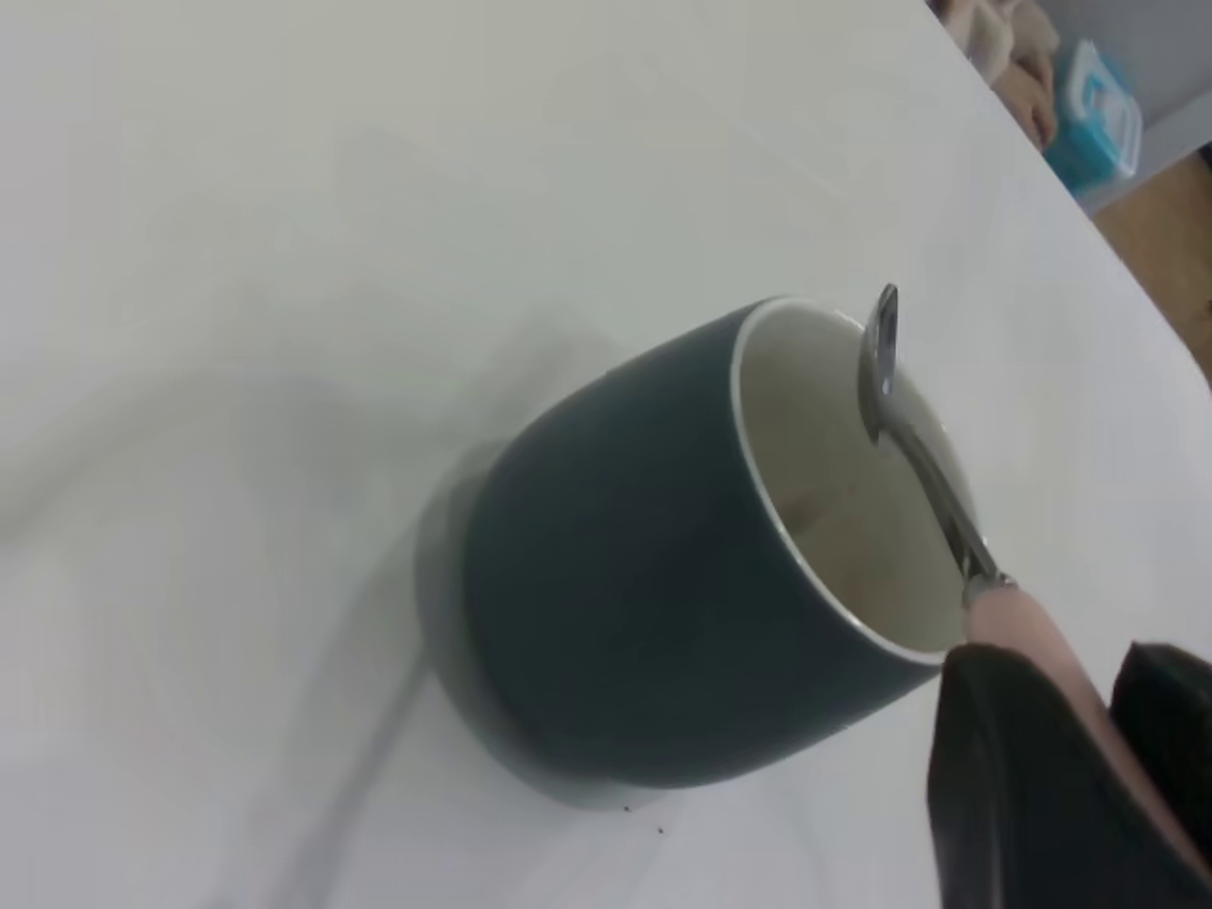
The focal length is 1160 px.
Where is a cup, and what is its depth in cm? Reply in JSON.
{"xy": [709, 578], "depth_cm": 21.2}
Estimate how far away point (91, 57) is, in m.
0.266
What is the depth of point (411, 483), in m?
0.274
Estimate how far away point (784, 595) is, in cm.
20.6
